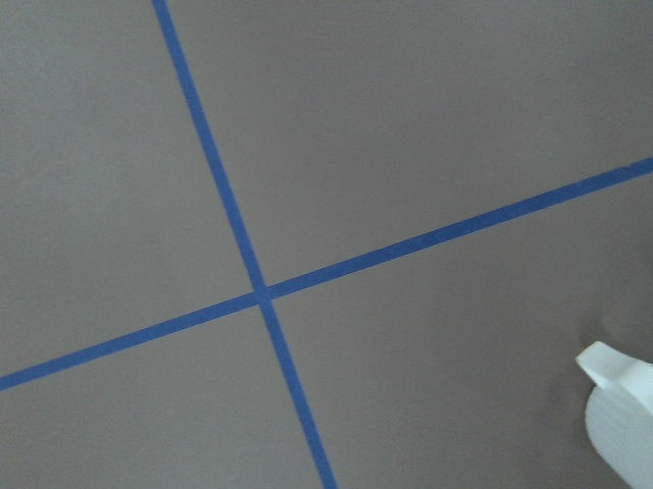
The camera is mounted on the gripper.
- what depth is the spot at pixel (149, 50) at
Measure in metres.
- 0.353 metres
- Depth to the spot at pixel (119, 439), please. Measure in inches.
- 14.1 inches
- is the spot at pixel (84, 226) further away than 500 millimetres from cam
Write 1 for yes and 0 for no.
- 0
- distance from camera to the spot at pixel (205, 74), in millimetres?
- 349 millimetres
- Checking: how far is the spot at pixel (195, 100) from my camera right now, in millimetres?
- 349 millimetres
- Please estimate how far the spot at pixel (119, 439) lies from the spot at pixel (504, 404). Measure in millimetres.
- 283 millimetres
